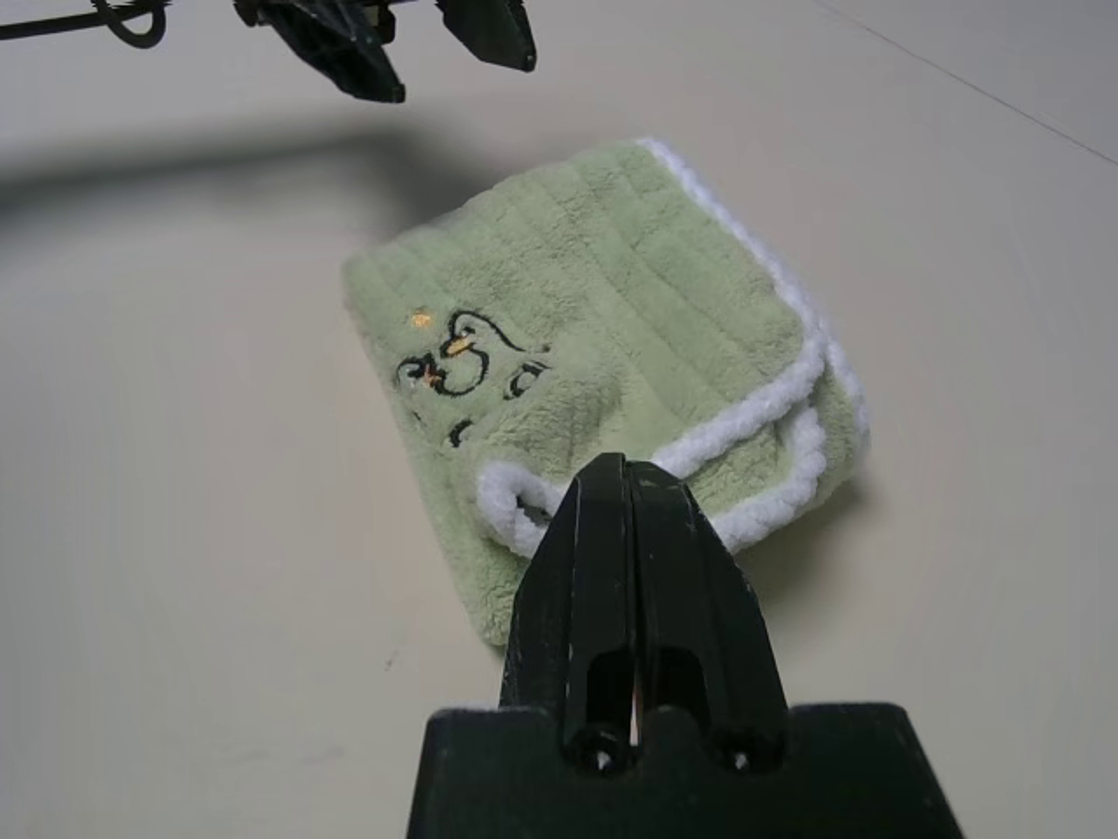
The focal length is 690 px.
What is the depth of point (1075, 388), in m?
0.260
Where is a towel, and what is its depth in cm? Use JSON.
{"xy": [591, 310], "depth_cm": 21.9}
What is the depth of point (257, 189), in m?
0.324
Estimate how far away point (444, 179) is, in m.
0.334
